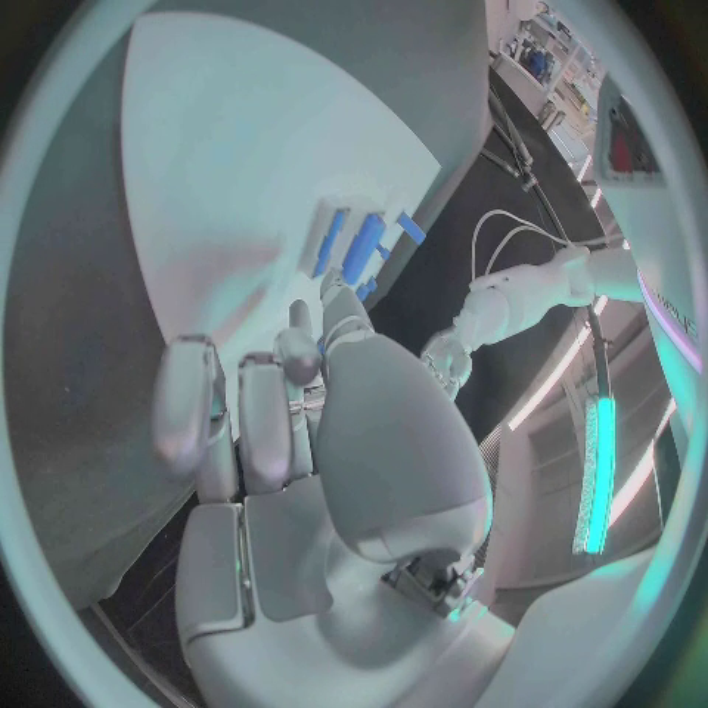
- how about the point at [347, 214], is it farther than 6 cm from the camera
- yes
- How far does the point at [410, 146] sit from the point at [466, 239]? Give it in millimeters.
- about 588 mm
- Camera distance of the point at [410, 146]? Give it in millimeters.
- about 144 mm
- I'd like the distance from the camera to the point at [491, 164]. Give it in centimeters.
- about 43.8 cm
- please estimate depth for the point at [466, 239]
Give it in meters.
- about 0.581 m
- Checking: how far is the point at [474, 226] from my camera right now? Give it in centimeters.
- about 55.1 cm
